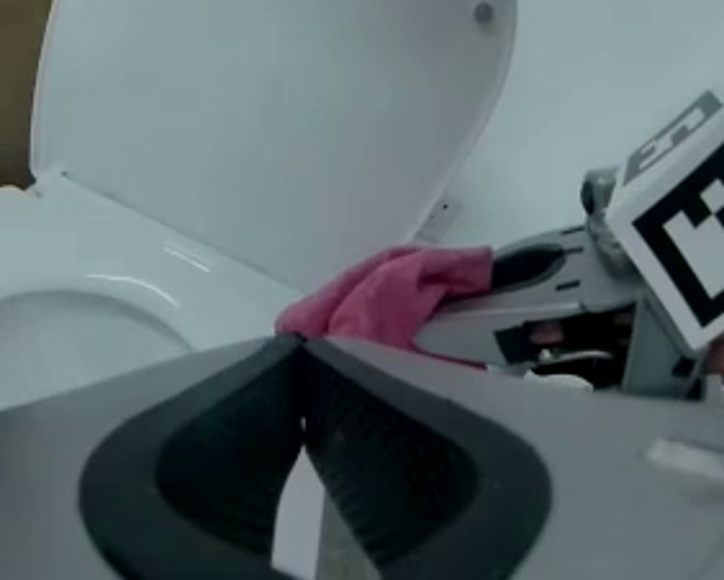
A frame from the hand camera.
4.2 in — is the spot at 232,50 closer than that to the camera? Answer in JSON. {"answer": false}
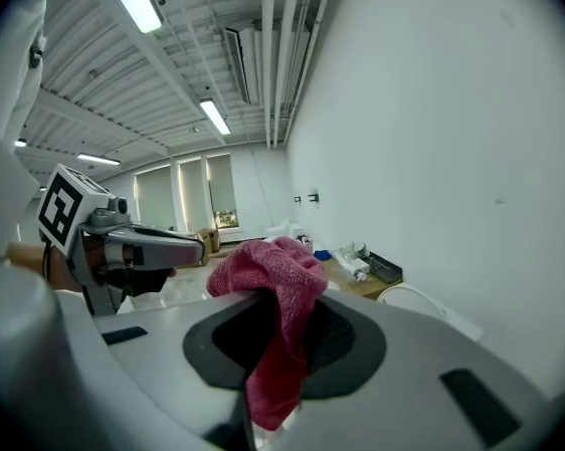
50 in — is the spot at 370,80 closer than that to the camera? Answer in JSON. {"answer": true}
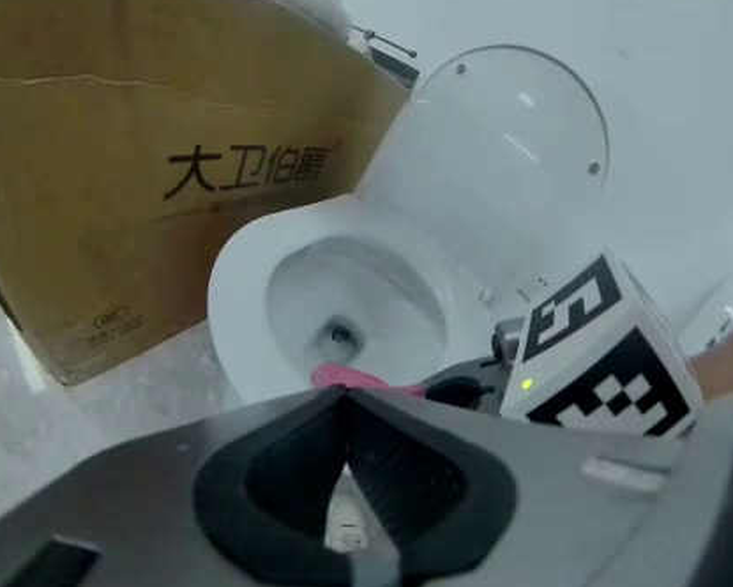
8.6 in — is the spot at 172,237 closer than that to the camera? Answer in JSON. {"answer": false}
